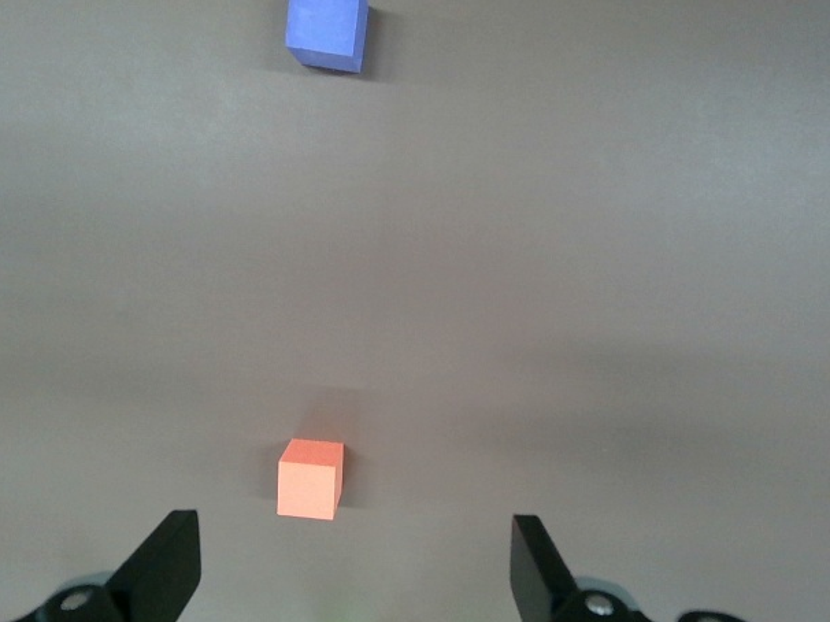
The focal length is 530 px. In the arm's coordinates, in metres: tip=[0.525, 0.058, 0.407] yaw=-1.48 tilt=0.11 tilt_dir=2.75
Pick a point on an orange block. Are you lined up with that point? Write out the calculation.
Orange block: pixel (311, 465)
Spot straight below the gripper: (400, 305)
Error right in the image ≈ -0.093 m
Error up in the image ≈ -0.159 m
Image right, in the arm's axes = (cos(yaw), sin(yaw)) = (cos(-1.48), sin(-1.48)) = (0.091, -0.996)
Image up, in the arm's axes = (-sin(yaw), cos(yaw)) = (0.996, 0.091)
Move = error right × image right + error up × image up = -0.093 × (0.091, -0.996) + (-0.159) × (0.996, 0.091) = (-0.167, 0.078) m
New position = tip + move = (0.525, 0.058) + (-0.167, 0.078) = (0.358, 0.136) m
Distance to move = √((-0.167)² + 0.078²) = 0.184 m
Lined up (within 0.02 m)? 0.184 ≥ 0.02, so no
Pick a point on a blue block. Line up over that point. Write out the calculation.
Blue block: pixel (326, 30)
Spot straight below the gripper: (400, 305)
Error right in the image ≈ -0.059 m
Error up in the image ≈ 0.249 m
Image right, in the arm's axes = (cos(yaw), sin(yaw)) = (cos(-1.48), sin(-1.48)) = (0.091, -0.996)
Image up, in the arm's axes = (-sin(yaw), cos(yaw)) = (0.996, 0.091)
Move = error right × image right + error up × image up = -0.059 × (0.091, -0.996) + 0.249 × (0.996, 0.091) = (0.243, 0.081) m
New position = tip + move = (0.525, 0.058) + (0.243, 0.081) = (0.768, 0.139) m
Distance to move = √(0.243² + 0.081²) = 0.256 m
Lined up before the move (within 0.02 m)? 0.256 ≥ 0.02, so no
